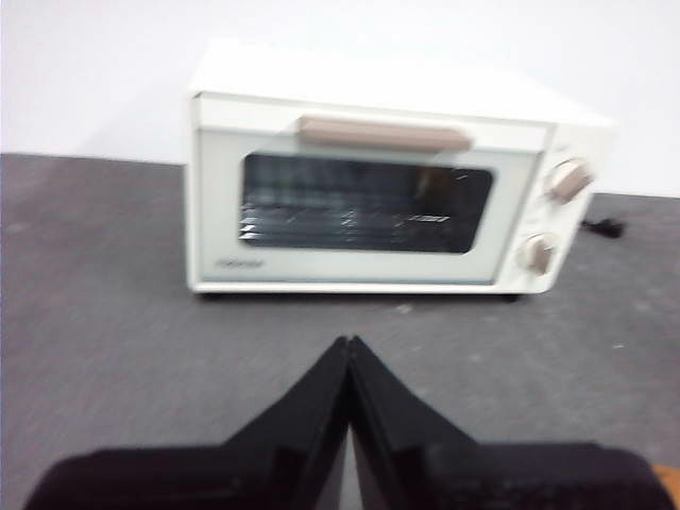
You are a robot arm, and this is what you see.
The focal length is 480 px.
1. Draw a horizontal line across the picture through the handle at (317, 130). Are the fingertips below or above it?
below
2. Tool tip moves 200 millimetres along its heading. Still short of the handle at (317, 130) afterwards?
yes
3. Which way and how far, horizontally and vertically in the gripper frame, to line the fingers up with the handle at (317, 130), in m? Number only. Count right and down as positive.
-0.024, -0.033
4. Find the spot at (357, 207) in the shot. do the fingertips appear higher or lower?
lower
